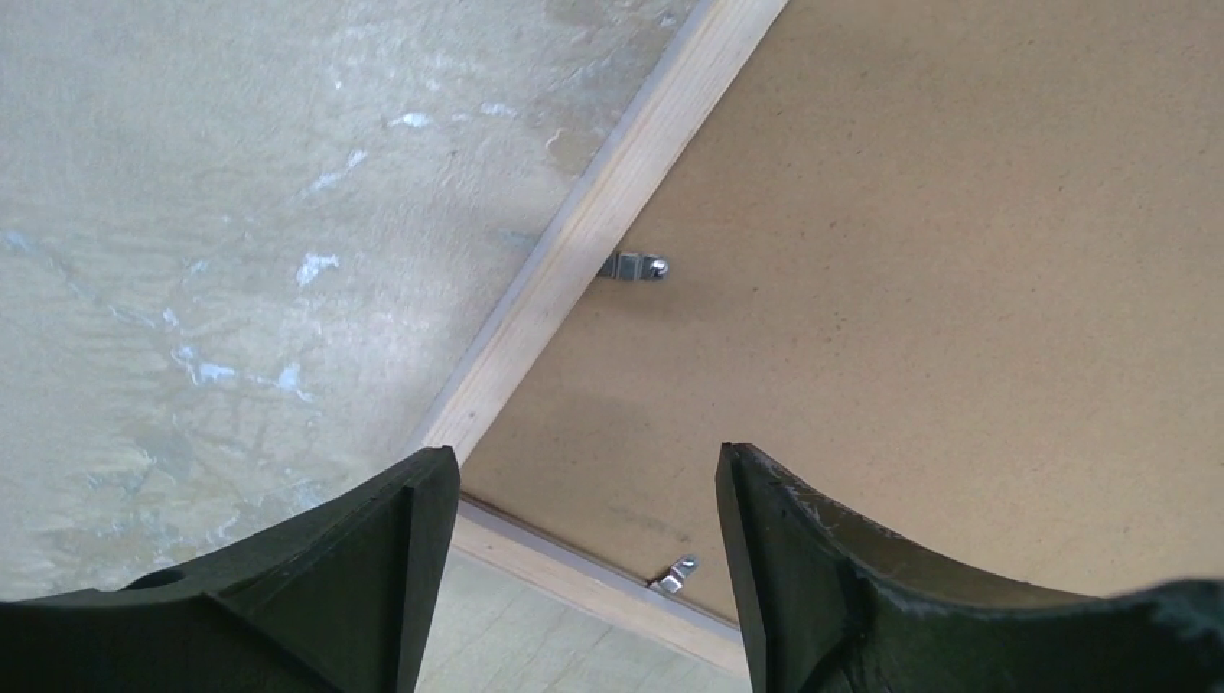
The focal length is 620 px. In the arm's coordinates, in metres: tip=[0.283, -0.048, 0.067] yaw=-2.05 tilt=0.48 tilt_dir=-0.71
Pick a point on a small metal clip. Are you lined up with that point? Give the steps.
Small metal clip: at (669, 583)
Going straight down, the gripper lands at: (576, 378)
Gap right in the image ≈ 0.032 m
Gap up in the image ≈ -0.083 m
Image right, in the arm's axes = (cos(yaw), sin(yaw)) = (cos(-2.05), sin(-2.05)) = (-0.461, -0.887)
Image up, in the arm's axes = (-sin(yaw), cos(yaw)) = (0.887, -0.461)
Move = gap right × image right + gap up × image up = 0.032 × (-0.461, -0.887) + (-0.083) × (0.887, -0.461) = (-0.088, 0.010) m
New position = tip + move = (0.283, -0.048) + (-0.088, 0.010) = (0.195, -0.038) m
Distance to move = √((-0.088)² + 0.010²) = 0.089 m
Lined up (within 0.02 m)? 0.089 ≥ 0.02, so no
